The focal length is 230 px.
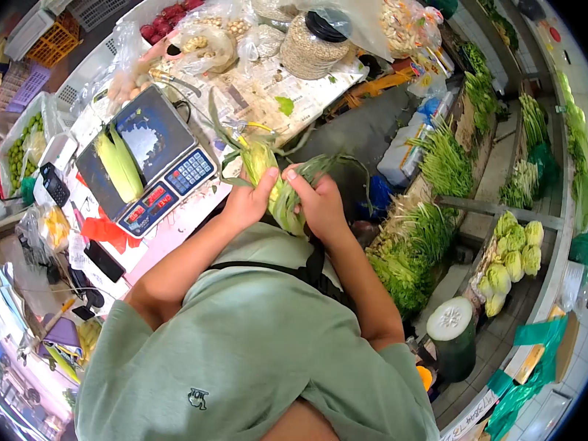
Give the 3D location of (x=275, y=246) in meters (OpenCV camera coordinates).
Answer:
(-0.031, 0.045, 0.385)

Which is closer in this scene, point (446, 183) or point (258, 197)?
point (258, 197)

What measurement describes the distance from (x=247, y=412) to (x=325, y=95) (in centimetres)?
79.9

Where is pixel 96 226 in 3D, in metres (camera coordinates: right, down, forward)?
(-0.566, 0.018, 0.465)

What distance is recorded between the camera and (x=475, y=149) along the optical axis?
50.61 inches

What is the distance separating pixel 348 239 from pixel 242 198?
0.188 m

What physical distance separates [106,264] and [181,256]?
0.468m

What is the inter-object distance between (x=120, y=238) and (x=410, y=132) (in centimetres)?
200.6

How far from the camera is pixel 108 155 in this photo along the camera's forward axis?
0.386 m

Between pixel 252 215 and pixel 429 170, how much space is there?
3.790 feet

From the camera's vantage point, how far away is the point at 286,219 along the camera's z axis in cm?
41.0

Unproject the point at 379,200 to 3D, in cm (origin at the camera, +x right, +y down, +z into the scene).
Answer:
(63.4, -14.7, 158.9)

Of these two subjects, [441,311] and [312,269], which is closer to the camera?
[312,269]

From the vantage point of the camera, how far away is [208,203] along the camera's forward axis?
0.633 m

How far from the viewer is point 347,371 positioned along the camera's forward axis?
18.9 cm

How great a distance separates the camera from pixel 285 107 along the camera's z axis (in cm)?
64.6

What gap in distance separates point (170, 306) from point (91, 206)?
0.518m

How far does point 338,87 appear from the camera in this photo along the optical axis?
679 millimetres

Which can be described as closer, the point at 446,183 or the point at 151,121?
the point at 151,121

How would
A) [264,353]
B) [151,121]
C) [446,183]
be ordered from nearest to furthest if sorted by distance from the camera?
[264,353] < [151,121] < [446,183]

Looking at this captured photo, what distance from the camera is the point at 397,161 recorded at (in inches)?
57.21

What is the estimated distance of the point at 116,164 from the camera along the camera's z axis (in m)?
0.400

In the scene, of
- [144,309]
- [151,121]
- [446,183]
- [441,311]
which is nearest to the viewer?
[144,309]
